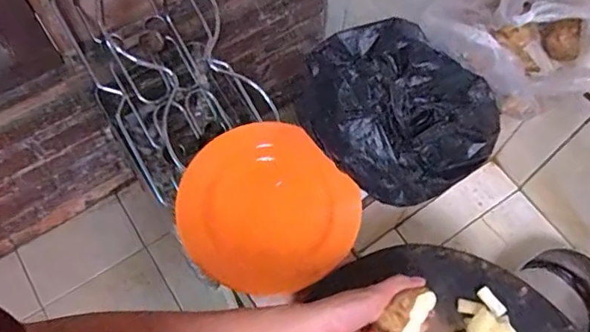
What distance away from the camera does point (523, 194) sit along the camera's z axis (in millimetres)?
963

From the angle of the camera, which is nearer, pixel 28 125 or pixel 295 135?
pixel 295 135

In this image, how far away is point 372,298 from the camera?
17.74 inches

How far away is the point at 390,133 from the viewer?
1.969ft

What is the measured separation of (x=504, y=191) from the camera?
966 mm

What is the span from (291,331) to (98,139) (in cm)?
93.9

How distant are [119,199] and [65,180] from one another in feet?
0.639

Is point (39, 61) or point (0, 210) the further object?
point (0, 210)

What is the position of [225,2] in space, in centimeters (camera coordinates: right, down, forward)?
(-15.7, -37.1, 119.1)

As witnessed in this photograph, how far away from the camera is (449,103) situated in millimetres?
641

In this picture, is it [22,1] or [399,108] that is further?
[22,1]

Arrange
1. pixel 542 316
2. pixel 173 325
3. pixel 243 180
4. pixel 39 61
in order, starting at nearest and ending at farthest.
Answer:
pixel 173 325
pixel 542 316
pixel 243 180
pixel 39 61

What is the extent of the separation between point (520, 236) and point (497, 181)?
10.7 cm

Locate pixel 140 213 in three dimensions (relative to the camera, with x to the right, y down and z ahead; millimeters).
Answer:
(-419, 130, 1428)

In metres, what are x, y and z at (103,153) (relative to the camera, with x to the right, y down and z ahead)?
(-0.472, -0.031, 1.292)

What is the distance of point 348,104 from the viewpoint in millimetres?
599

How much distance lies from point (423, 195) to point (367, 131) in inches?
4.23

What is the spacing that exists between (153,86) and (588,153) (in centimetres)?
82.7

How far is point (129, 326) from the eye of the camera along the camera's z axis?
39.8cm

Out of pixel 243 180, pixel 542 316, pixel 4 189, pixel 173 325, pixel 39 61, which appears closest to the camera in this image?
pixel 173 325

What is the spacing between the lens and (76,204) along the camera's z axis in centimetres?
139.5

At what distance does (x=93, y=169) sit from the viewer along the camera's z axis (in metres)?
1.316

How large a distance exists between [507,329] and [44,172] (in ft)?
3.464
